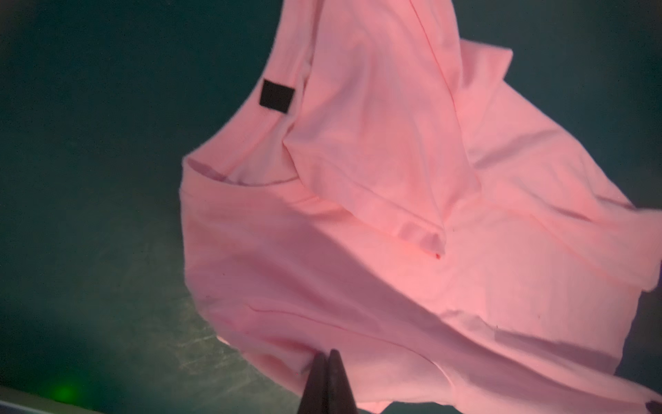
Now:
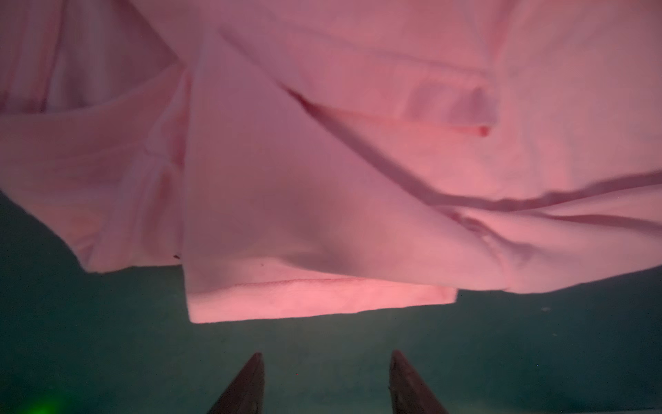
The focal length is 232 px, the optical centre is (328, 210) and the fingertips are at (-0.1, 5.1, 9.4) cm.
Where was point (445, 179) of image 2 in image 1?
[412, 278]
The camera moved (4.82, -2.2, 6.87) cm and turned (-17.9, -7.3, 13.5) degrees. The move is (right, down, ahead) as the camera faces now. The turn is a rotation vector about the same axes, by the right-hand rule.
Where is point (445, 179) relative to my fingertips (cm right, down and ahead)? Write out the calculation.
Match in image 1: (412, 278)
Lens distortion: small
Corrected for the turn = (412, 278) rotated by (17.9, 7.3, -13.5) degrees = (450, 181)
Parallax in x = 450 − 445 = 5 px, too small to triangulate
Depth by eye ≈ 13.2 cm
Right of the camera = (x − centre x) × depth ÷ focal length = (445 − 328) × 13.2 ÷ 232 = 6.7 cm
Down from the camera = (y − centre y) × depth ÷ focal length = (179 − 210) × 13.2 ÷ 232 = -1.8 cm
Offset = (right, down, depth) − fingertips = (6.7, -1.8, 13.2) − (-0.1, 5.1, 9.4) = (6.8, -6.9, 3.8) cm
Between the fingers? no
